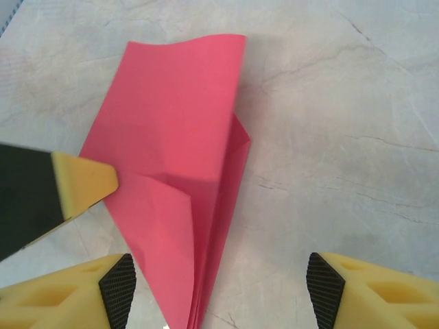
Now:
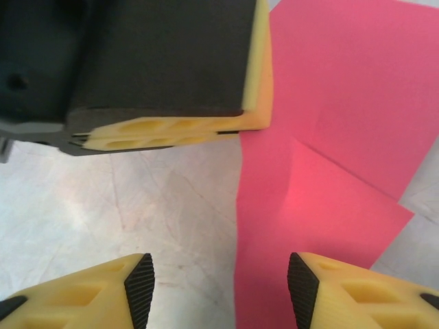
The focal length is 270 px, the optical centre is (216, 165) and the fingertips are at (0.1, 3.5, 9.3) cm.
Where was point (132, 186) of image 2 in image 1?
[94, 239]
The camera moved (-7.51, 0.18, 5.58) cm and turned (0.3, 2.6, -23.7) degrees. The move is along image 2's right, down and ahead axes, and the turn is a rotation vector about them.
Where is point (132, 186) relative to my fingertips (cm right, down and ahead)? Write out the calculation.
Match in image 1: (94, 239)
Lens distortion: small
With the camera's turn undone = (94, 239) rotated by (-0.3, -2.6, 23.7) degrees = (59, 183)
Disparity in x = 59 - 132 = -73 px
Pixels from centre = 59 - 216 = -157 px
Depth = (focal length * move right - pixels from centre * move ahead) / disparity = (270 * (-7.51) - (-157) * 5.58) / (-73) = (-2027.7 - (-876.06)) / (-73) = -1151.64 / (-73) = 15.8 cm
Right of the camera = (x - centre x) * depth / focal length = (132 - 216) * 15.8 / 270 = -4.9 cm
Down from the camera = (y - centre y) * depth / focal length = (186 - 165) * 15.8 / 270 = 1.2 cm
From the fingertips = (right, down, depth) - fingertips = (-4.9, 1.2, 15.8) - (0.1, 3.5, 9.3) = (-5.0, -2.3, 6.5) cm
Between the fingers? no
